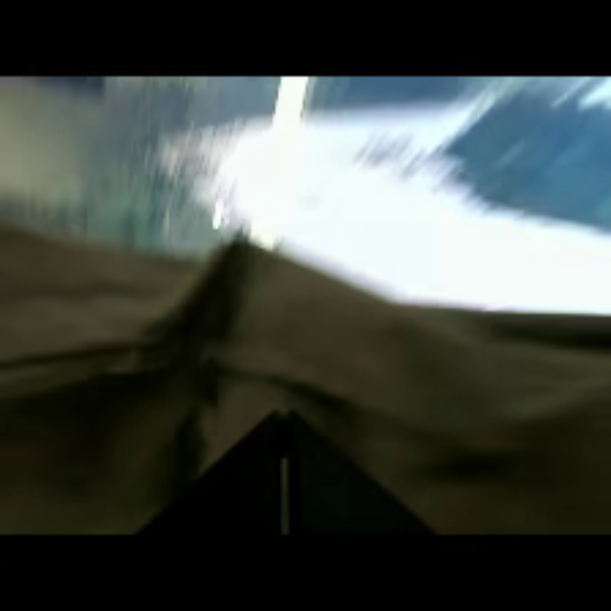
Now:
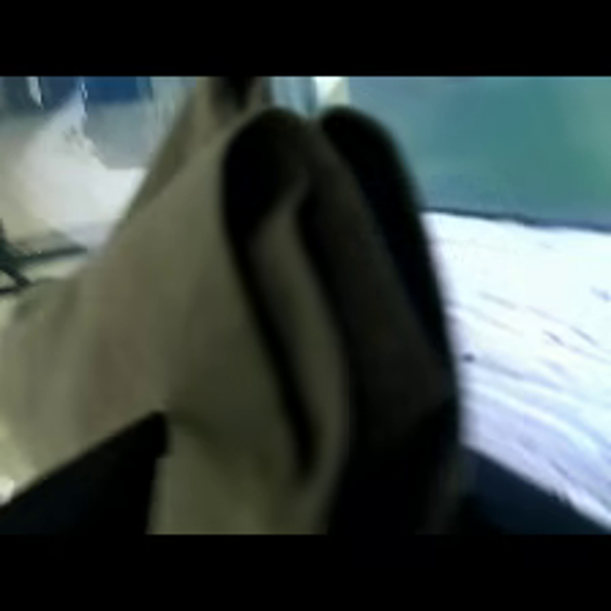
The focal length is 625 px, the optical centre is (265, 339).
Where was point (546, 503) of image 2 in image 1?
on the gripper
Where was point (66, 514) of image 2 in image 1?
on the gripper
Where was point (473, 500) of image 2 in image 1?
on the gripper
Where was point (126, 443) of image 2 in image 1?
on the gripper
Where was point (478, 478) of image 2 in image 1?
on the gripper
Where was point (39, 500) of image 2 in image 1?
on the gripper
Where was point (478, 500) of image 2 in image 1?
on the gripper
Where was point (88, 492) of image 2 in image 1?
on the gripper
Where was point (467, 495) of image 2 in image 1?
on the gripper
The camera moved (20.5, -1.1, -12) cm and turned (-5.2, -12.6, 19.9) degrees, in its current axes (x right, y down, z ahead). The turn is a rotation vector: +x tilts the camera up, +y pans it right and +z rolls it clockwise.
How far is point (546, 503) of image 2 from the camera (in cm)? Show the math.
In image 1: it moves with the camera, so can't triangulate
Estimated depth ≈ 11.4 cm
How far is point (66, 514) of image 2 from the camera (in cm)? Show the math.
In image 1: it moves with the camera, so can't triangulate
Estimated depth ≈ 10.9 cm
